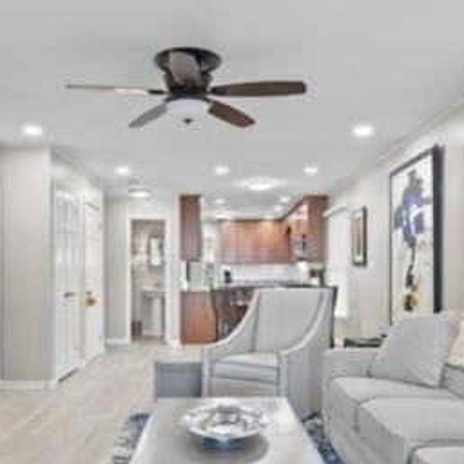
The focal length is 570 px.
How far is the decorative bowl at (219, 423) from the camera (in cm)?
240.2
